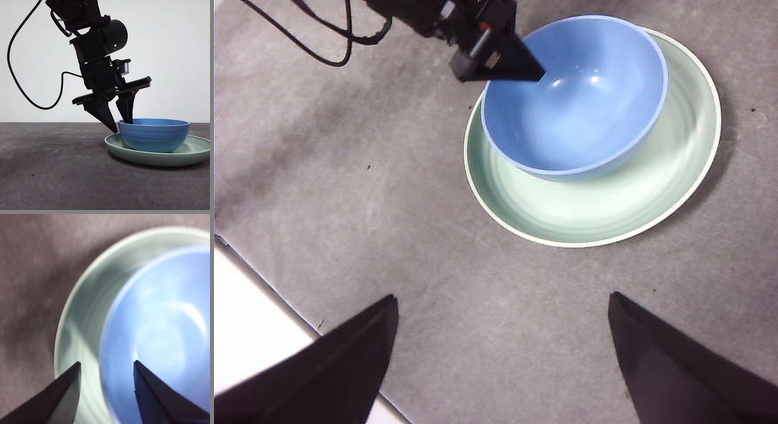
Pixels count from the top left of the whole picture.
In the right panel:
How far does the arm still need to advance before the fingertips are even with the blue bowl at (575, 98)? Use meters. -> 0.257 meters
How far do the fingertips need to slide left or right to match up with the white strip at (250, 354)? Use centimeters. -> left 23.7 centimeters
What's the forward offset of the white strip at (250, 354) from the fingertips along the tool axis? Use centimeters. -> 19.4 centimeters
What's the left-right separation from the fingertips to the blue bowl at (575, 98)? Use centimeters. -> right 6.3 centimeters
